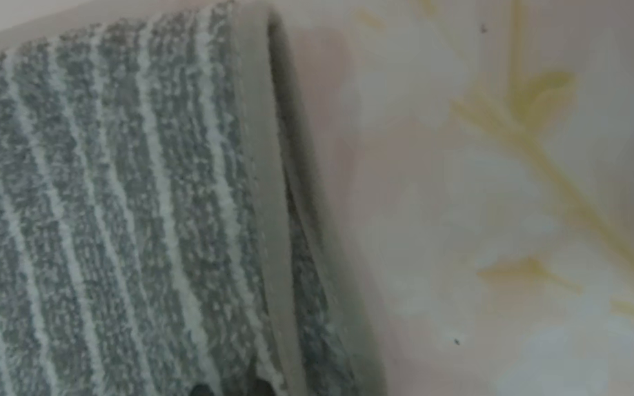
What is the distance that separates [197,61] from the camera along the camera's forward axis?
0.102 meters

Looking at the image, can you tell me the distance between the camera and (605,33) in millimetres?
121

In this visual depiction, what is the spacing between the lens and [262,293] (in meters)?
0.116

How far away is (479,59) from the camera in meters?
0.119

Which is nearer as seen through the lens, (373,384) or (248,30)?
(248,30)

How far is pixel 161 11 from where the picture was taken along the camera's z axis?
0.112 meters

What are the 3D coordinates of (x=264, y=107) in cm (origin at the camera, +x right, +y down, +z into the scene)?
(-1.3, -2.0, 10.7)

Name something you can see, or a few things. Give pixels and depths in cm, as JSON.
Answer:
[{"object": "cloth", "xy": [0, 242], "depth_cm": 10.8}]

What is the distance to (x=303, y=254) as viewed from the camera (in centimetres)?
12.3

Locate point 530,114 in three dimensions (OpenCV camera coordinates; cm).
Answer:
(4.9, -1.9, 12.1)

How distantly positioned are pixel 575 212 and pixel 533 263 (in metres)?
0.015

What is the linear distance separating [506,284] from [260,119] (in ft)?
0.234

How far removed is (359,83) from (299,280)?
0.161 ft

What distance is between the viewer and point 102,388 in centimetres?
11.8

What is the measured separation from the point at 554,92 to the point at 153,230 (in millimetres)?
100

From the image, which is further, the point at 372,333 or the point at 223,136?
the point at 372,333

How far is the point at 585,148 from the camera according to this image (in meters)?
0.123
